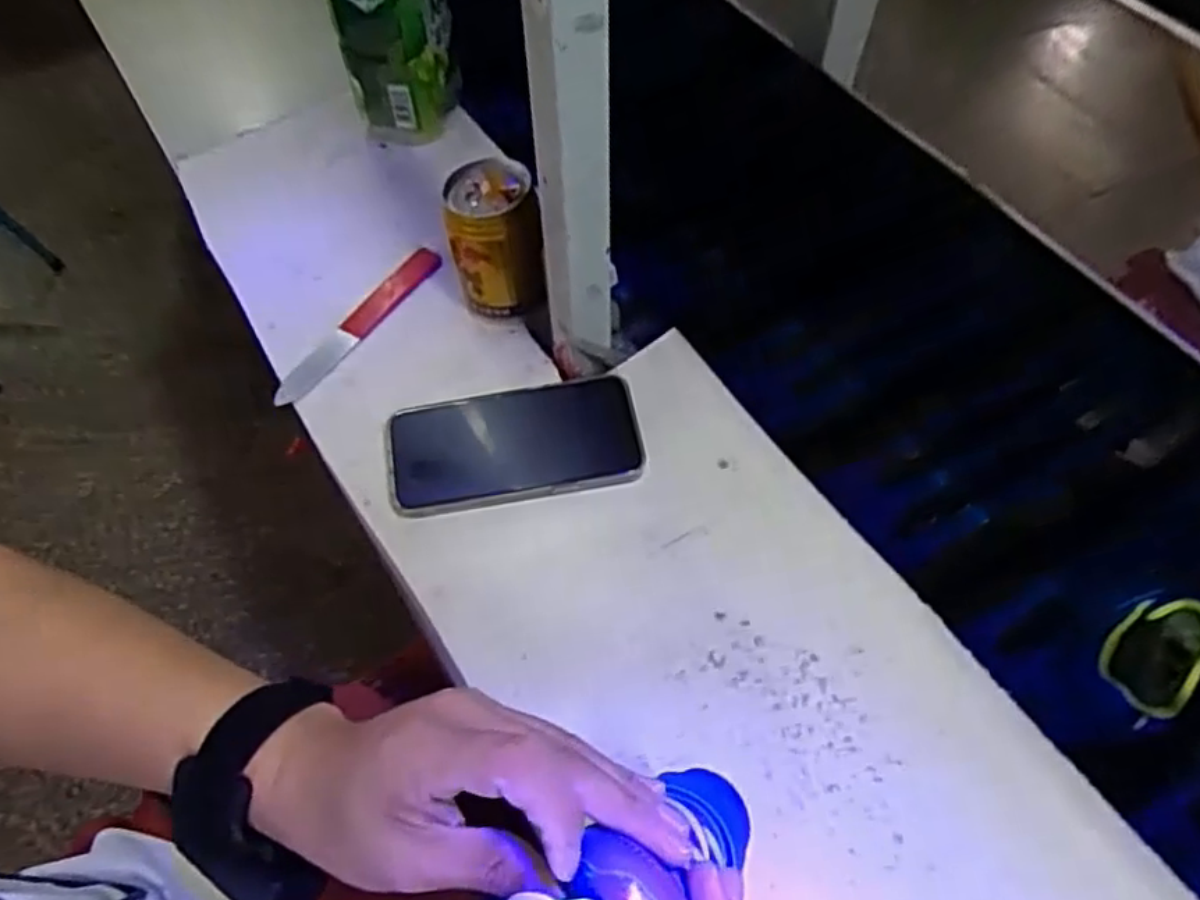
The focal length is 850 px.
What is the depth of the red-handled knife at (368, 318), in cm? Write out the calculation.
Edge pixels: (274, 406), (435, 251)
Physical span across the view ~ 16.4 cm
Span in pixels = sqrt((435 - 274)**2 + (406 - 251)**2) = 223 px
Depth = focal length * physical span / span in pixels = 850 * 16.4 / 223 = 62.5 cm
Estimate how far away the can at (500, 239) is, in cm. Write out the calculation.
Edge pixels: (482, 158), (507, 318)
Physical span across the view ~ 11.2 cm
Span in pixels = sqrt((507 - 482)**2 + (318 - 158)**2) = 162 px
Depth = focal length * physical span / span in pixels = 850 * 11.2 / 162 = 58.8 cm
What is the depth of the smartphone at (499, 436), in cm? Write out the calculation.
Edge pixels: (387, 468), (637, 424)
Physical span across the view ~ 16.7 cm
Span in pixels = sqrt((637 - 387)**2 + (468 - 424)**2) = 254 px
Depth = focal length * physical span / span in pixels = 850 * 16.7 / 254 = 55.9 cm
